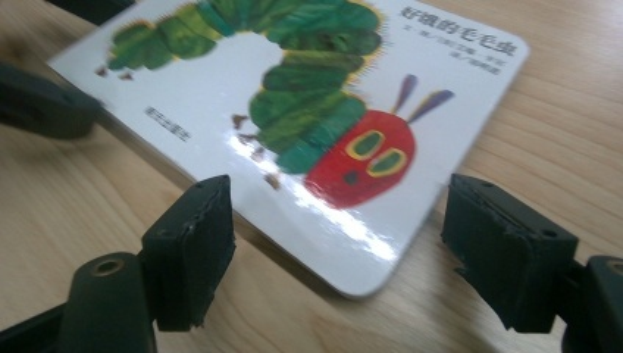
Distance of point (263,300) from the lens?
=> 10 cm
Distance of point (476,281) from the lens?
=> 7 cm
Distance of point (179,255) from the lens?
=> 6 cm
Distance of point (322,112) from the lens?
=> 13 cm
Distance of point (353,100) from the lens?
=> 13 cm
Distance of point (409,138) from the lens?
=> 12 cm
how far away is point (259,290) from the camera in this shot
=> 10 cm
